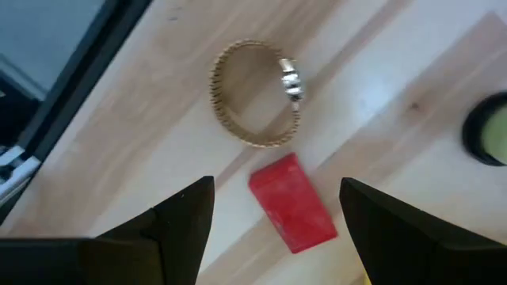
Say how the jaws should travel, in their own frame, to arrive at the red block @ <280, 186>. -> Right: 0.7 cm, down: 2.8 cm and forward: 4.9 cm
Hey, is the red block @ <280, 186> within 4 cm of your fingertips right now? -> No
